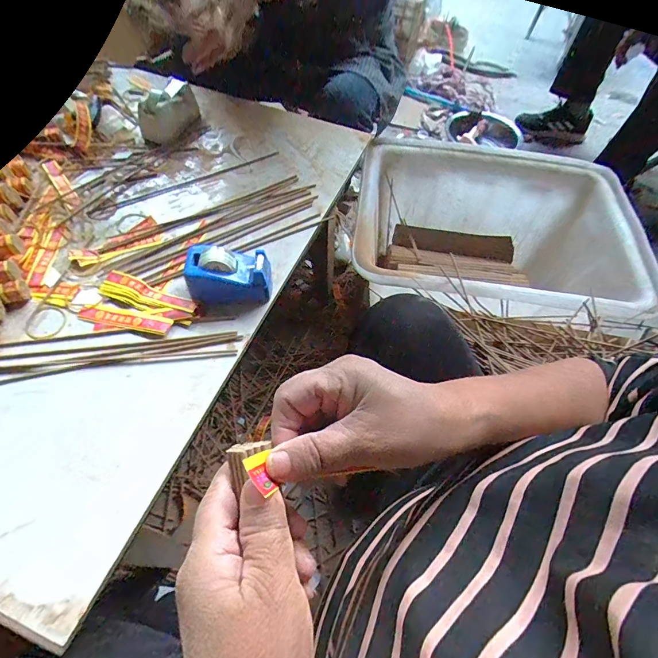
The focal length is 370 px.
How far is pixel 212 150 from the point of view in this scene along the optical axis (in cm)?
64.5

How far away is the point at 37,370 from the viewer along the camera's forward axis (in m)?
0.405

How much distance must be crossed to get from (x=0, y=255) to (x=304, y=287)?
0.648 meters

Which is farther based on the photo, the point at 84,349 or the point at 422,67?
the point at 422,67

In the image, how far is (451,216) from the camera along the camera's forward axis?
1.023 meters

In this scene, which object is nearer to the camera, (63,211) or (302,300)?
(63,211)

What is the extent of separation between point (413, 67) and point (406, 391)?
197.9 cm

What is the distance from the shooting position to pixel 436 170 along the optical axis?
891mm

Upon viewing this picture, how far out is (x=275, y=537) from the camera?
0.170 metres

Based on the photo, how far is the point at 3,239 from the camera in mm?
447

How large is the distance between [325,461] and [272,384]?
70.0cm

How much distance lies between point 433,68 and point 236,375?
5.866 ft

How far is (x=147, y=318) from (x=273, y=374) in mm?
468

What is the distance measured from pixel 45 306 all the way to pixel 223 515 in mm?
417

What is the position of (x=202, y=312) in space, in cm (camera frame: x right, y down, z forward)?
(-15.5, -2.0, 45.7)

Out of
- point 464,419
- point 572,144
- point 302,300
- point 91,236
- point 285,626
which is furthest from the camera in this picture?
point 572,144

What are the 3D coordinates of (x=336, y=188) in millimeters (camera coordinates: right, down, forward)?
(13, -230, 609)

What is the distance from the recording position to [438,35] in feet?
6.517

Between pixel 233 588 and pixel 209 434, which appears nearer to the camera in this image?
pixel 233 588

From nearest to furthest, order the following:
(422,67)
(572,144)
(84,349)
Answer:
(84,349) < (572,144) < (422,67)

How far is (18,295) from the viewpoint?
1.446 ft

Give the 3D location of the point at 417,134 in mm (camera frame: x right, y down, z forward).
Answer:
(342, -754, 1440)

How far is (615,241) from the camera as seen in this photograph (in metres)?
0.745
